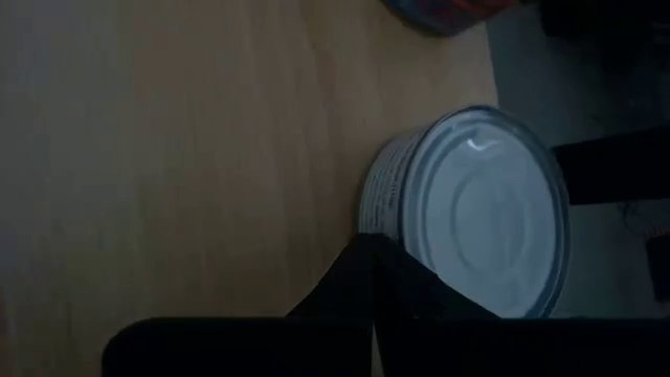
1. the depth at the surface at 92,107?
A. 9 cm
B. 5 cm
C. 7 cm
A.
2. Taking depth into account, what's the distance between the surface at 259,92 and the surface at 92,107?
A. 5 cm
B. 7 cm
A.
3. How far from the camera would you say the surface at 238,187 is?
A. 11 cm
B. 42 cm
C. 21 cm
A.
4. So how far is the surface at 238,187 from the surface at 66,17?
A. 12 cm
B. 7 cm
B.
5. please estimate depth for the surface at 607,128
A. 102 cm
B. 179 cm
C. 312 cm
B.
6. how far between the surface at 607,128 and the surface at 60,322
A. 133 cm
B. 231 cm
B.
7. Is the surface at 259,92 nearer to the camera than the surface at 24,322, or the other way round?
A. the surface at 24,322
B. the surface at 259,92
A.
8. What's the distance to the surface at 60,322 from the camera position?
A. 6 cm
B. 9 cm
B.
